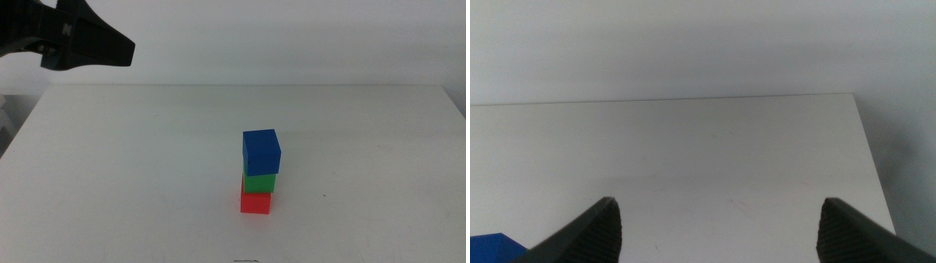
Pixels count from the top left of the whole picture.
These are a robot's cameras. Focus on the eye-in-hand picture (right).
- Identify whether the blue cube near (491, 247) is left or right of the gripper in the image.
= left
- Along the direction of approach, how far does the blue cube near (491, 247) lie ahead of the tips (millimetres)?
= 197
